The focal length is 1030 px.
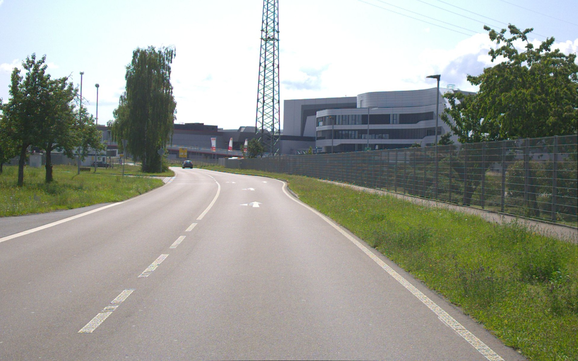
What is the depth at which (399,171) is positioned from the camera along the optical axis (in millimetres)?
51492

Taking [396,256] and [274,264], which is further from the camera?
[396,256]

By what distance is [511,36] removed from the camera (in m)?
33.1

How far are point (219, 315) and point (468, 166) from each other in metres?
26.4

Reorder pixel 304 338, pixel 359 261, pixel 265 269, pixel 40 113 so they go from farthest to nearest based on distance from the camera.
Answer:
pixel 40 113, pixel 359 261, pixel 265 269, pixel 304 338

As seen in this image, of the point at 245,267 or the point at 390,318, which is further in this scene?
the point at 245,267

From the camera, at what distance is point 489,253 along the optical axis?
52.1 ft

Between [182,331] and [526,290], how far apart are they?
13.9 ft

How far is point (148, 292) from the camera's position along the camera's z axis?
12046 millimetres

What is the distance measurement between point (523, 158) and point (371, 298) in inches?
719

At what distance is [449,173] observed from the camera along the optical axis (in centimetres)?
3932

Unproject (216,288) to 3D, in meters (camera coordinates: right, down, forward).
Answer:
(-0.84, 1.34, 12.37)

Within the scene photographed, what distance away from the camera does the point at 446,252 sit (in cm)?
1599

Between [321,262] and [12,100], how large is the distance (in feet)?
108

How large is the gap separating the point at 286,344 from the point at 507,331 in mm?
2079

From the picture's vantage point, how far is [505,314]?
9.91 m

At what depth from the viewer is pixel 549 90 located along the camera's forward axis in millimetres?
31450

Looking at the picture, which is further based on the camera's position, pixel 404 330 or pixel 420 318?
pixel 420 318

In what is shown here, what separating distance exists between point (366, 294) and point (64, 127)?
34.8 metres

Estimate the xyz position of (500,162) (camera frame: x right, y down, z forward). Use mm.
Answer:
(6508, -436, 31422)

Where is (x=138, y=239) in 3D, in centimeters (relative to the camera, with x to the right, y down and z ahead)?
(-289, 121, 2002)

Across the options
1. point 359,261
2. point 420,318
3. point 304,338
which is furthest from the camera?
point 359,261

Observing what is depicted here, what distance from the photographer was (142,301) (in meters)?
11.2
